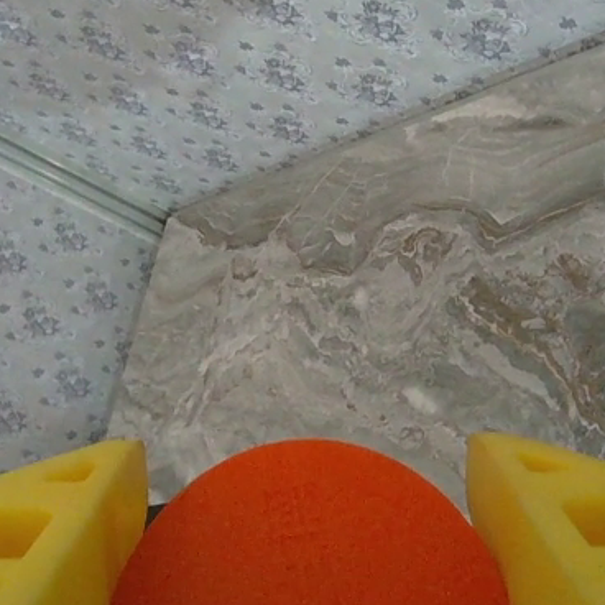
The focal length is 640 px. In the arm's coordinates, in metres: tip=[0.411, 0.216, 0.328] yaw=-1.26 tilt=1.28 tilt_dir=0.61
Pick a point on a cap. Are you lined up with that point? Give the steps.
Cap: pixel (313, 528)
Where the gripper would land if lowered vertically: (305, 467)
Gap right in the picture: about 0.007 m
Gap up in the picture: about -0.012 m
Picture right, in the arm's axes = (cos(yaw), sin(yaw)) = (cos(-1.26), sin(-1.26)) = (0.306, -0.952)
Picture up, in the arm's axes = (-sin(yaw), cos(yaw)) = (0.952, 0.306)
Move = gap right * picture right + gap up * picture up = 0.007 * (0.306, -0.952) + (-0.012) * (0.952, 0.306) = (-0.009, -0.010) m
Goal = tip + move = (0.411, 0.216) + (-0.009, -0.010) = (0.402, 0.206) m
Length of the move = sqrt((-0.009)^2 + (-0.010)^2) = 0.013 m
Lined up (within 0.02 m)? 0.013 < 0.02, so yes
